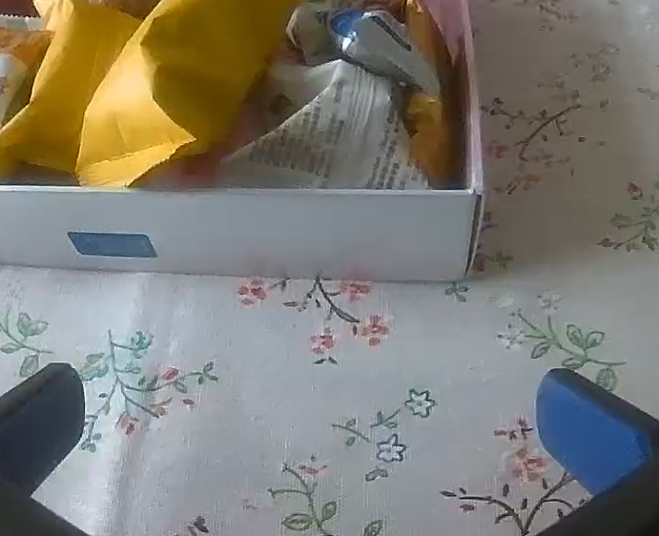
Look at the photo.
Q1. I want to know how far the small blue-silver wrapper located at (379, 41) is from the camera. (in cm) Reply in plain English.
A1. From the viewpoint of this photo, the small blue-silver wrapper located at (379, 41) is 22.6 cm away.

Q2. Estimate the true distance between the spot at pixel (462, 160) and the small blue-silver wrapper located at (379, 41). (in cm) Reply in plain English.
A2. The distance of the spot at pixel (462, 160) from the small blue-silver wrapper located at (379, 41) is about 4.9 cm.

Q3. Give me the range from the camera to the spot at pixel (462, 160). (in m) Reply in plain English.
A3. The depth of the spot at pixel (462, 160) is 0.236 m.

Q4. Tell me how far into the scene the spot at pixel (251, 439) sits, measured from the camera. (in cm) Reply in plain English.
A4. The z-distance from the camera to the spot at pixel (251, 439) is 21.8 cm.

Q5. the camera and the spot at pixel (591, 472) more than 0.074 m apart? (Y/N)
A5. Y

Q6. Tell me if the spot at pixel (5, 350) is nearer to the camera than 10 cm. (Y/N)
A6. N

